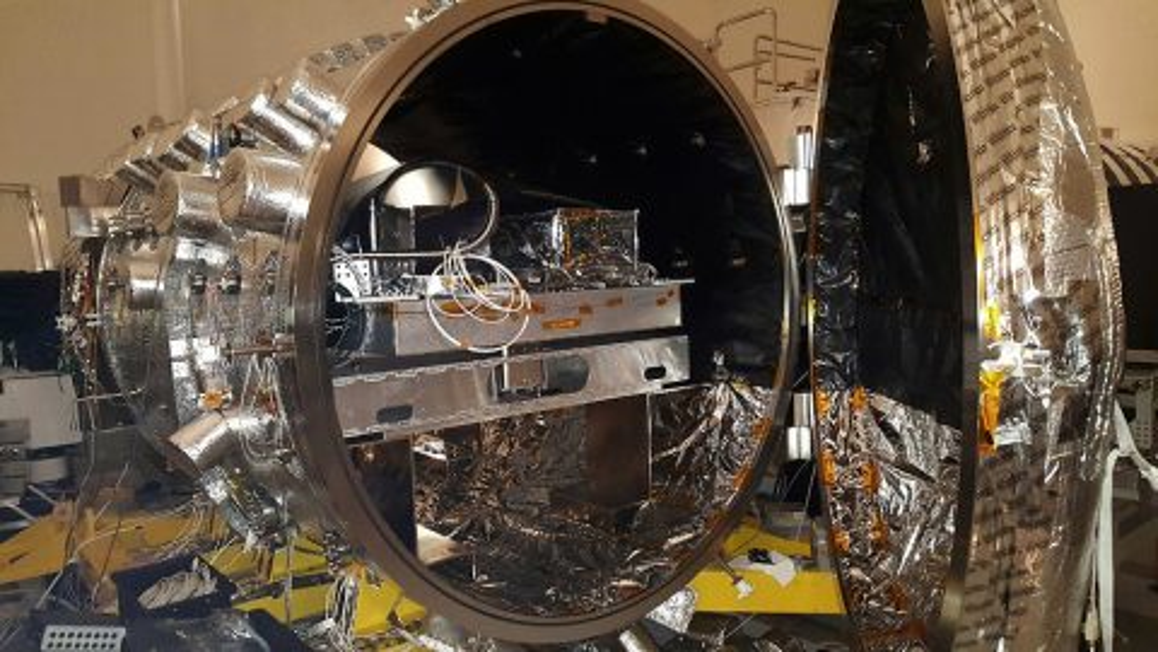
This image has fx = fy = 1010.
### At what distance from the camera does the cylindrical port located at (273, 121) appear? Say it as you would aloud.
three hundred twenty-five centimetres

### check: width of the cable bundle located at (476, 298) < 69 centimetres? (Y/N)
Y

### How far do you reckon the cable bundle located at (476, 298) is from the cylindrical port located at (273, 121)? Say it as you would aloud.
eighty-nine centimetres

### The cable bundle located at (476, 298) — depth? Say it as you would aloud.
three hundred fifty-seven centimetres

